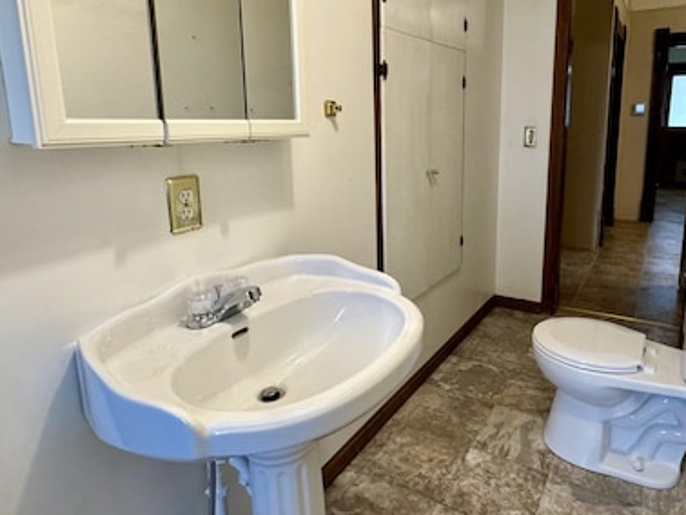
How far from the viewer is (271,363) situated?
1.25m

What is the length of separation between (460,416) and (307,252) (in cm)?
110

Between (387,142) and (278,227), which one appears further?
(387,142)

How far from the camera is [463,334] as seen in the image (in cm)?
274

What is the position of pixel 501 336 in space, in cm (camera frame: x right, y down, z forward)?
(96, 46, 277)

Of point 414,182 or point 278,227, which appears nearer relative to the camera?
point 278,227

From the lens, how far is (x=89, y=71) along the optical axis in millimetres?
882

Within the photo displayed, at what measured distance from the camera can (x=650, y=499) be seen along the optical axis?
5.18 ft

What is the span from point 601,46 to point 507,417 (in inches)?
123

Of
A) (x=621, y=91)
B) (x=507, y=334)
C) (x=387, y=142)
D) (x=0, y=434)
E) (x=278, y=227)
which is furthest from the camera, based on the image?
(x=621, y=91)

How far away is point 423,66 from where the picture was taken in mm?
1899

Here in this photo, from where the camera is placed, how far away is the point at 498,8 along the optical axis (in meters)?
2.52

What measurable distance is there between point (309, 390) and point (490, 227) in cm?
204

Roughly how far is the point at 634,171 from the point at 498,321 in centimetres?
336

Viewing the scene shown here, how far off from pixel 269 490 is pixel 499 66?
8.25 feet

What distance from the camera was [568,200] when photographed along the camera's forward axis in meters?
4.02

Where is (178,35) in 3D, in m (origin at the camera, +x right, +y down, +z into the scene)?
(-0.34, -0.48, 1.04)

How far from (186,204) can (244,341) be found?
34 cm

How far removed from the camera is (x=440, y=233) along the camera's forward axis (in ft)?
7.35

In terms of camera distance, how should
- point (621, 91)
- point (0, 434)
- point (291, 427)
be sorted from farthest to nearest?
point (621, 91) → point (0, 434) → point (291, 427)

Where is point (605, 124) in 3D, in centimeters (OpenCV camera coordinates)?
(225, -114, 368)

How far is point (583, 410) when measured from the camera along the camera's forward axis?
5.74ft

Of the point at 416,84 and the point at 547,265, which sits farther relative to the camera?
the point at 547,265
